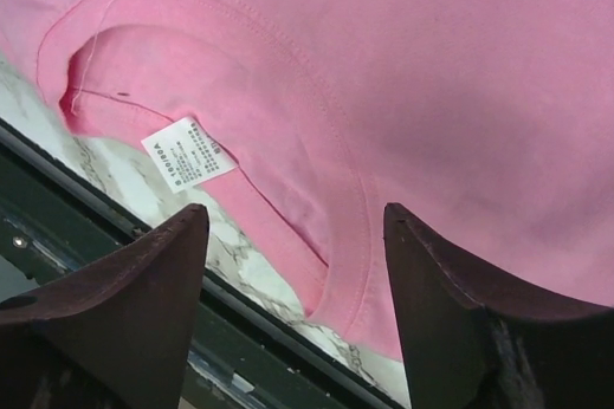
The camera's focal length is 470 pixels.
tool tip to the label	9 centimetres
tool tip to the pink fabric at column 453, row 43	7 centimetres
